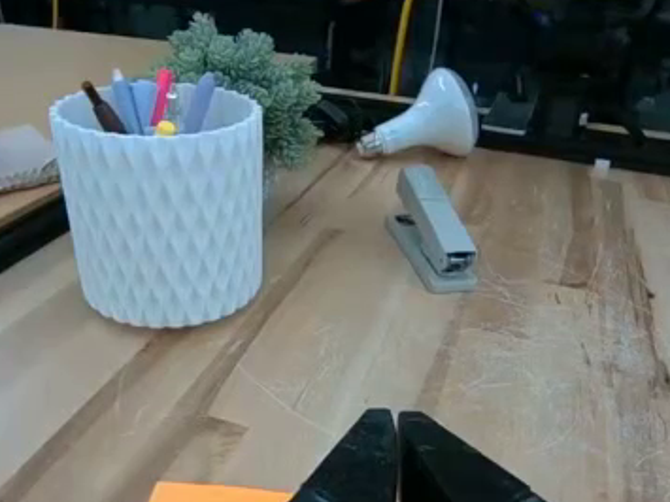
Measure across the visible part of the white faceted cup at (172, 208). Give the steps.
Actual span ~ 10.9 cm
Edge pixels: (69, 211), (261, 206)
Span in pixels = sqrt((261 - 69)**2 + (211 - 206)**2) = 192 px
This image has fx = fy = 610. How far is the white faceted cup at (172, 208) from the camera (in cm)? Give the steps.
Distance from the camera = focal length * actual span / span in pixels = 610 * 10.9 / 192 = 34.6 cm
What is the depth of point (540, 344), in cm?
38.3
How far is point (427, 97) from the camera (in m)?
0.64
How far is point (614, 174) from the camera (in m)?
0.65
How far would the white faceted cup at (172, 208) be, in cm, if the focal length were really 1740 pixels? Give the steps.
Distance from the camera = focal length * actual span / span in pixels = 1740 * 10.9 / 192 = 98.8 cm
